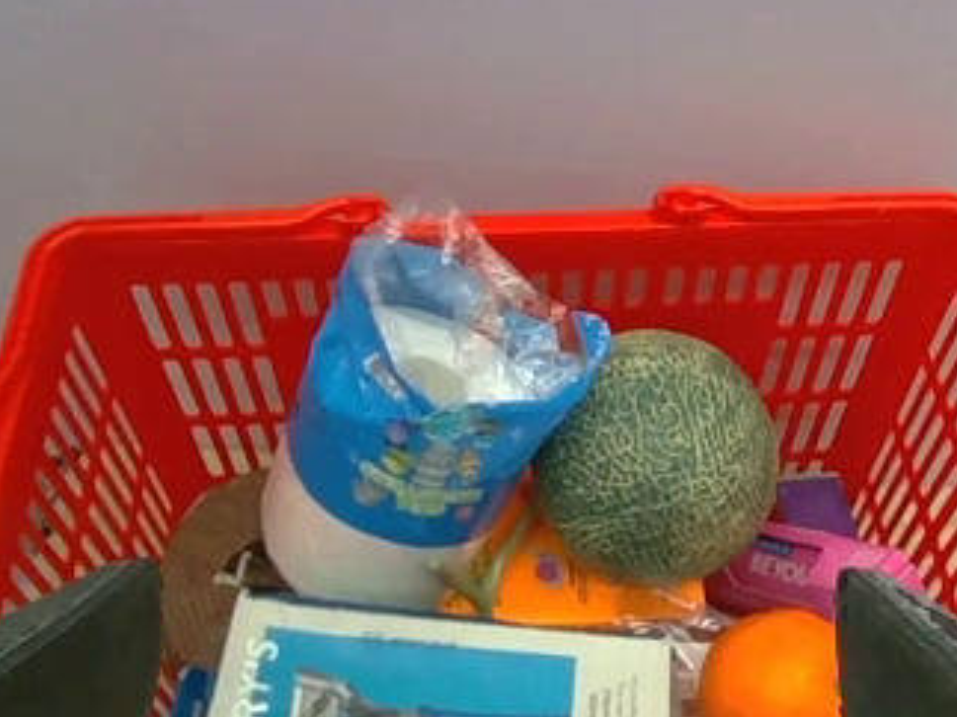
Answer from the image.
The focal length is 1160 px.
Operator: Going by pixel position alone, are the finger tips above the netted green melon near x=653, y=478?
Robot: No
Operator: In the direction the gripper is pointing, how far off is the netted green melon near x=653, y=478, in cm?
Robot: 22.6 cm
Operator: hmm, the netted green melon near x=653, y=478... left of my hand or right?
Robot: Right
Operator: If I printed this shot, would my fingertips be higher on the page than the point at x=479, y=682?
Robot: Yes
